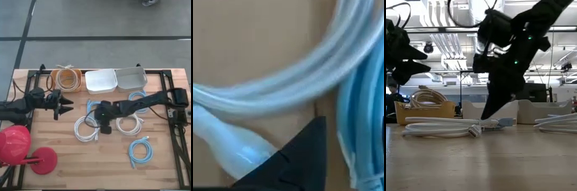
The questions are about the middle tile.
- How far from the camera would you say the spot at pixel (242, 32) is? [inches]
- It's about 5.5 in away.
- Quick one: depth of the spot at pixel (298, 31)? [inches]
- Estimated at 5.4 in.
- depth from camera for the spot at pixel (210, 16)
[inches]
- Around 5.7 in.
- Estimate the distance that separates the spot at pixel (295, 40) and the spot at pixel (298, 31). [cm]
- That's roughly 0.5 cm.
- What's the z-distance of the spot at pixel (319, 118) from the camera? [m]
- It's roughly 0.106 m from the lens.
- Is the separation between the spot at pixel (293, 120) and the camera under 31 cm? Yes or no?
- Yes.
